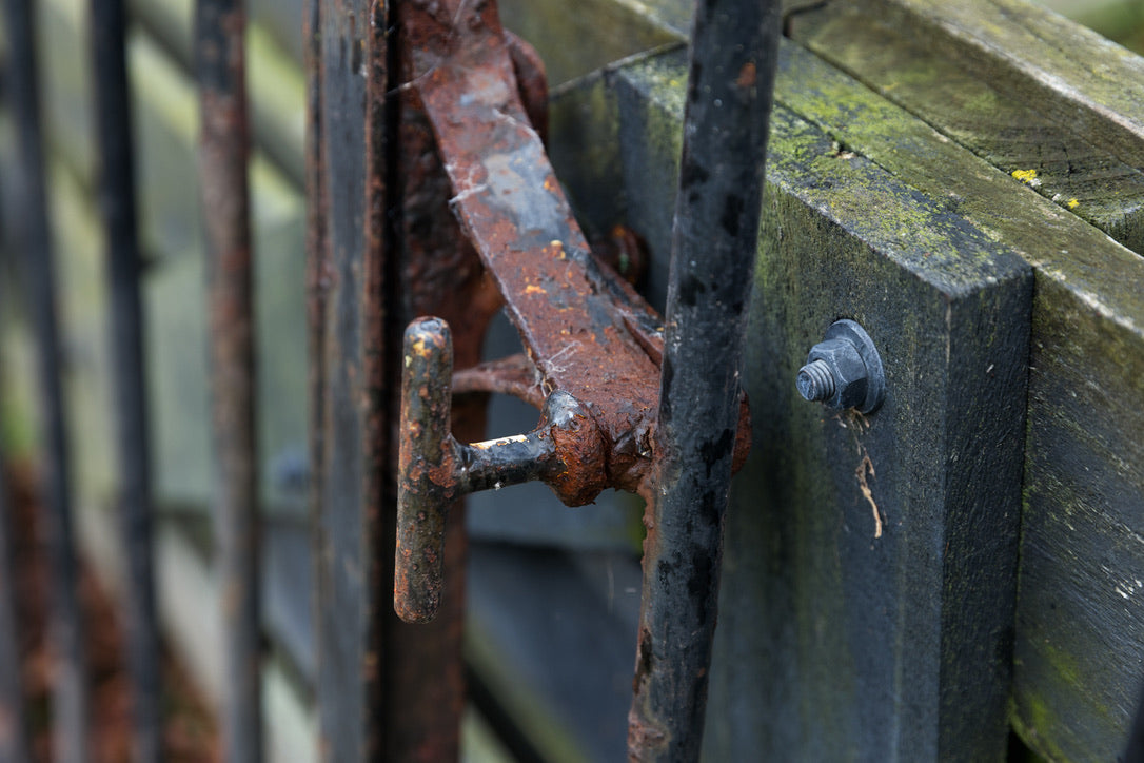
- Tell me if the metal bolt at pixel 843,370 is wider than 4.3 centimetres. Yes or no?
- no
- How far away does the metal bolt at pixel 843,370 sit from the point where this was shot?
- approximately 65.9 centimetres
